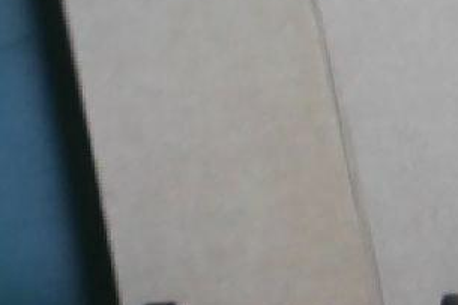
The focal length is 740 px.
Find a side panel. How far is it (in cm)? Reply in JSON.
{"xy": [253, 178], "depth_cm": 24.8}
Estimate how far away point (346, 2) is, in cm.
27.6
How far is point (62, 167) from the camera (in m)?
0.222
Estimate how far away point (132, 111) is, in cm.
23.4
